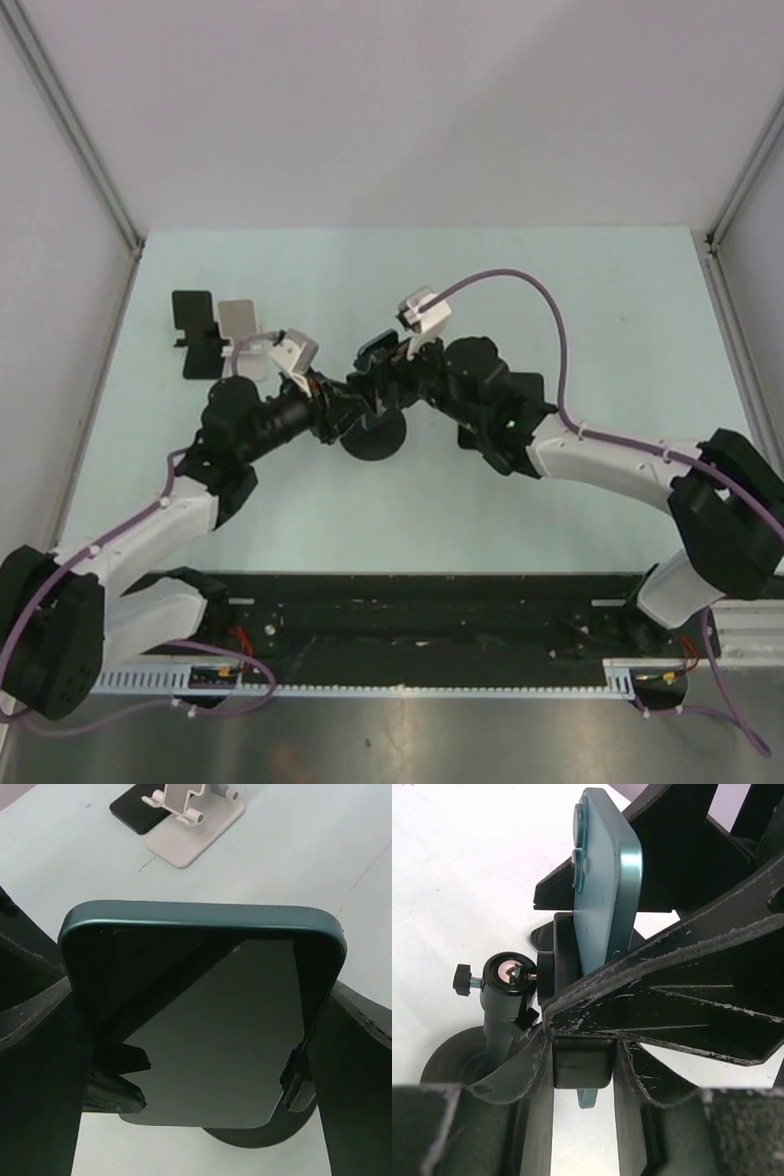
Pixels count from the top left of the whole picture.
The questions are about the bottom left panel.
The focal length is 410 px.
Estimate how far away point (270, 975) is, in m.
0.10
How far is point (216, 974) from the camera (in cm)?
10.0
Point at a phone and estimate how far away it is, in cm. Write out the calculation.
Pixel: (209, 1020)
Edge pixels: (84, 1011), (315, 1019)
Span in the image = sqrt((315 - 84)^2 + (1019 - 1011)^2) = 231 px
Actual span ≈ 6.5 cm
Distance from the camera = focal length * actual span / span in the image = 410 * 6.5 / 231 = 11.5 cm
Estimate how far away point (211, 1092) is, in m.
0.15
